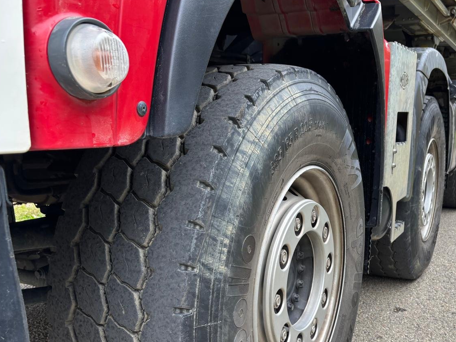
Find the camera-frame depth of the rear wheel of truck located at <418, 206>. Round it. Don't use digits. fourteen feet
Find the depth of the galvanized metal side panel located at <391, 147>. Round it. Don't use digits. eleven feet
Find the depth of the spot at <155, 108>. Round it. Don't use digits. seven feet
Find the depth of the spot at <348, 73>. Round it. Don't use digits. eleven feet
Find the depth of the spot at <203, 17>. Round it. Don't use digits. seven feet
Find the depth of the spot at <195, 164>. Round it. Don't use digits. eight feet
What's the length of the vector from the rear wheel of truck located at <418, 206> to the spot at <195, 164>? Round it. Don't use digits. seven feet
